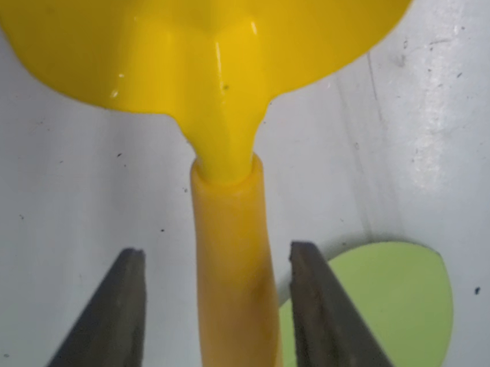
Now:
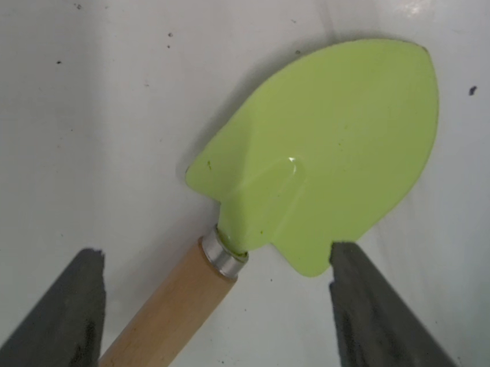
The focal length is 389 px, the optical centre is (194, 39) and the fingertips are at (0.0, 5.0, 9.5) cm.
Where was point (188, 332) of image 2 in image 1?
out of view
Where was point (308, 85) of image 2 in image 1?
[353, 273]
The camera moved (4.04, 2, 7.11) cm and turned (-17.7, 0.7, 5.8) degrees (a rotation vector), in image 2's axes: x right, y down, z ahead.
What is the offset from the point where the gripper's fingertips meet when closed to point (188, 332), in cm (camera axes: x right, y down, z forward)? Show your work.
Match in image 1: out of view, so can't triangulate
Estimated depth ≈ 15.7 cm
Right of the camera ≈ -0.3 cm
Down from the camera ≈ 11.1 cm
From the fingertips = (right, down, depth) − fingertips = (-0.3, 11.1, 15.7) − (0.0, 5.0, 9.5) = (-0.3, 6.1, 6.2) cm
Between the fingers? no
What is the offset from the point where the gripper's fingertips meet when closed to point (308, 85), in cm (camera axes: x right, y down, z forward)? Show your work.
Match in image 1: (353, 273)
Lens distortion: small
Without the rotation = (353, 273) rotated by (17.7, -0.7, -5.8) degrees = (344, 116)
Disparity in x = 344 − 308 = 36 px
Pixels from centre = 344 − 194 = 150 px
Depth = (focal length × move right − pixels from centre × move ahead) ÷ disparity = (389 × 4.04 − 150 × 7.11) ÷ 36 = (1571.56 − 1066.5) ÷ 36 = 505.06 ÷ 36 = 14.0 cm
Right of the camera = (x − centre x) × depth ÷ focal length = (308 − 194) × 14.0 ÷ 389 = 4.1 cm
Down from the camera = (y − centre y) × depth ÷ focal length = (85 − 39) × 14.0 ÷ 389 = 1.7 cm
From the fingertips = (right, down, depth) − fingertips = (4.1, 1.7, 14.0) − (0.0, 5.0, 9.5) = (4.1, -3.3, 4.5) cm
Between the fingers? no
